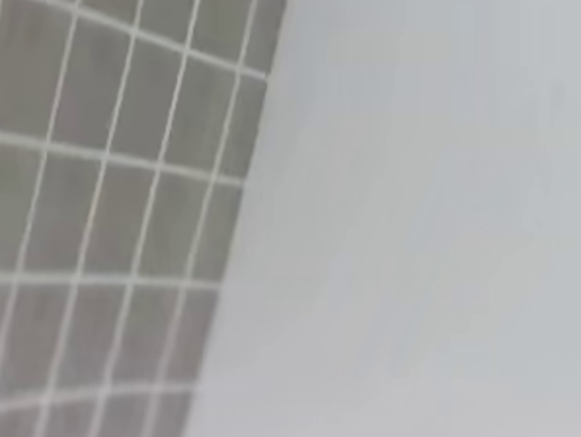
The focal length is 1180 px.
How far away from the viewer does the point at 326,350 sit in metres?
0.52

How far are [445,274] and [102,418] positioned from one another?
0.17 m

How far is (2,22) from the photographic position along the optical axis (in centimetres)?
39.3

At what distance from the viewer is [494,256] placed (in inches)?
19.22

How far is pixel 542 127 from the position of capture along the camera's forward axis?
1.577 feet

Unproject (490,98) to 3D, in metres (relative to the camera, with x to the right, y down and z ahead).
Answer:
(0.080, -0.048, 0.490)

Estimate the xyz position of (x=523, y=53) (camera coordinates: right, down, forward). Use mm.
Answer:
(91, -65, 484)

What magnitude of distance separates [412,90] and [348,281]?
0.09 meters

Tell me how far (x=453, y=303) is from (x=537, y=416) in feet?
0.18

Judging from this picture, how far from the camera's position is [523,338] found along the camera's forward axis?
48.1 cm

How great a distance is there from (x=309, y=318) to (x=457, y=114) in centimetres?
11.0

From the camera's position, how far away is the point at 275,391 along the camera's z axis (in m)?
0.53

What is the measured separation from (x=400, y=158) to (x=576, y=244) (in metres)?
0.08

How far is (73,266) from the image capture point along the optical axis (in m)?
0.47

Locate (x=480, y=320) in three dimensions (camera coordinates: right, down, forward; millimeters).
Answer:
(77, 42, 490)

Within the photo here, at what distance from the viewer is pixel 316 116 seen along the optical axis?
1.727ft

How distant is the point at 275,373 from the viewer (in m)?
0.53

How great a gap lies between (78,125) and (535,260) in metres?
0.19
